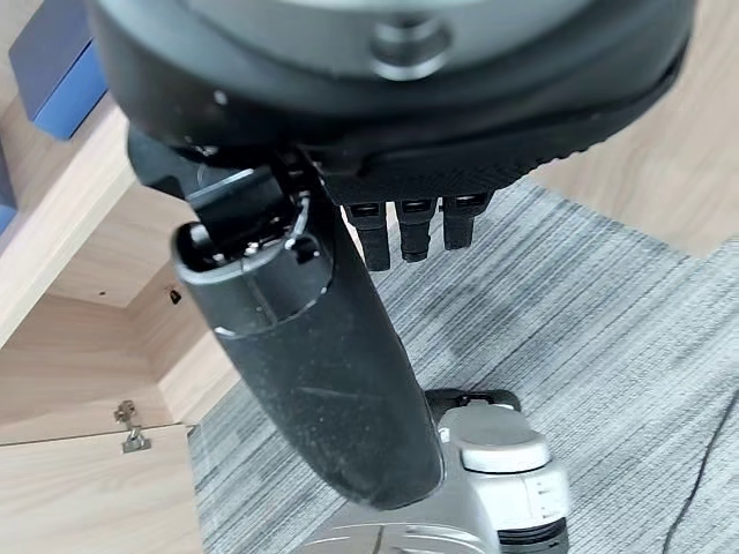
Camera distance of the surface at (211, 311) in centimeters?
6.1
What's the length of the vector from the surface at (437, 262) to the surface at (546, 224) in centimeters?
19.7
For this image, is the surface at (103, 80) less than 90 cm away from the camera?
yes
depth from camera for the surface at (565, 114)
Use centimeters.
5.0
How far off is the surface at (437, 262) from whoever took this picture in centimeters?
65.9
